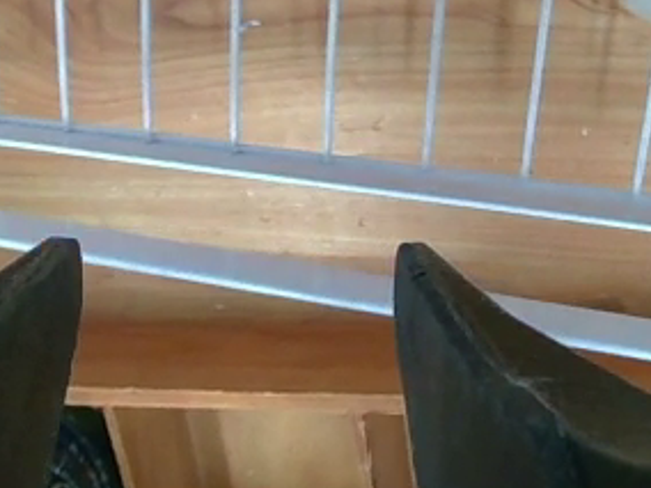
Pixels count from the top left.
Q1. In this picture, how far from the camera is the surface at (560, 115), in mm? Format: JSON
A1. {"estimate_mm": 267}

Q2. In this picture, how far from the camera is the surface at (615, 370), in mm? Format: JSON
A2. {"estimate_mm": 260}

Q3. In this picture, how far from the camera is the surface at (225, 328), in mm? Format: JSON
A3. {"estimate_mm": 322}

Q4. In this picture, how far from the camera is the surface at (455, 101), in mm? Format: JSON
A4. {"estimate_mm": 273}

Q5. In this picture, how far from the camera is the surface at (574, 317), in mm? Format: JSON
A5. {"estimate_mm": 179}

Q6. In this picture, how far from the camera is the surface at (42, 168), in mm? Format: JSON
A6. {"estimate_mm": 323}

